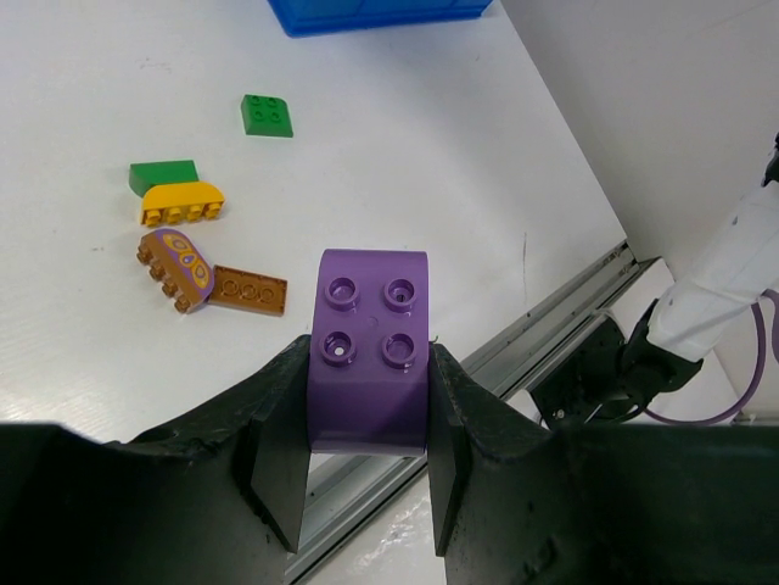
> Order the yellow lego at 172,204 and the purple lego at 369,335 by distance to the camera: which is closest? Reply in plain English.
Of the yellow lego at 172,204 and the purple lego at 369,335, the camera is closer to the purple lego.
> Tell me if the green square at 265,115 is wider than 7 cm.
No.
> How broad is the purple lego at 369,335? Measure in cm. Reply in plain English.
To fit around the purple lego at 369,335, the fingers should spread 3.1 cm.
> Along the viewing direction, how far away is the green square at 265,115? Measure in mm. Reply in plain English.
The z-distance from the camera to the green square at 265,115 is 450 mm.
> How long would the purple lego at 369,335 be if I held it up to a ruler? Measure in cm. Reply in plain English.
Taking its longest dimension, the purple lego at 369,335 measures about 5.7 cm.
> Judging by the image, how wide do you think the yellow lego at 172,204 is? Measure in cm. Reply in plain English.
For the yellow lego at 172,204, the width is 2.8 cm.
